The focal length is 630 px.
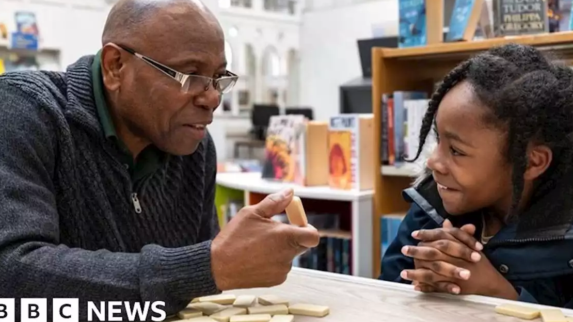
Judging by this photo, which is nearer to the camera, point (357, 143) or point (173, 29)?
point (173, 29)

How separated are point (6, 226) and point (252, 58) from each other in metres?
5.00

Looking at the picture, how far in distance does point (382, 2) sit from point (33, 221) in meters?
4.74

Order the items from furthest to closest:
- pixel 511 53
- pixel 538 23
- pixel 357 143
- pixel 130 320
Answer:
1. pixel 357 143
2. pixel 538 23
3. pixel 511 53
4. pixel 130 320

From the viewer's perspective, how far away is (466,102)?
1152 millimetres

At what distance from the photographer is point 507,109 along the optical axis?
3.71 feet

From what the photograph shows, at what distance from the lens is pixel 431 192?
4.13ft

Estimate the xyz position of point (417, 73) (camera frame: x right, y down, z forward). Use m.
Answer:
(0.55, -0.37, 2.64)

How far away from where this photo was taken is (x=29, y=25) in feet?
14.0

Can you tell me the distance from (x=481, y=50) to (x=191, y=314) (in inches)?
62.6

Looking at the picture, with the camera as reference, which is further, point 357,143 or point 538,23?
point 357,143

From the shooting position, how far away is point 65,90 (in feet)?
4.11

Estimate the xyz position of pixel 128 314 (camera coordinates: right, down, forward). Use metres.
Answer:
(-0.24, 0.23, 0.95)

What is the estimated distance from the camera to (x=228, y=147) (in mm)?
5486

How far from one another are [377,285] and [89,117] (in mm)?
621

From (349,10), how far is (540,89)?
470 centimetres

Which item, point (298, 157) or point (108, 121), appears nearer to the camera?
point (108, 121)

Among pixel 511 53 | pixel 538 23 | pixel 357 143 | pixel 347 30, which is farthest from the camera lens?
pixel 347 30

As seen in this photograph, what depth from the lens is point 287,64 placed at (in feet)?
20.4

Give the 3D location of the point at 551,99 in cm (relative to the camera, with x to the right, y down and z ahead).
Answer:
(47, -11, 111)

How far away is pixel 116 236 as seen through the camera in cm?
123

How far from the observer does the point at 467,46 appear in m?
2.21

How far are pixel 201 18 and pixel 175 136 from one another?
24 cm
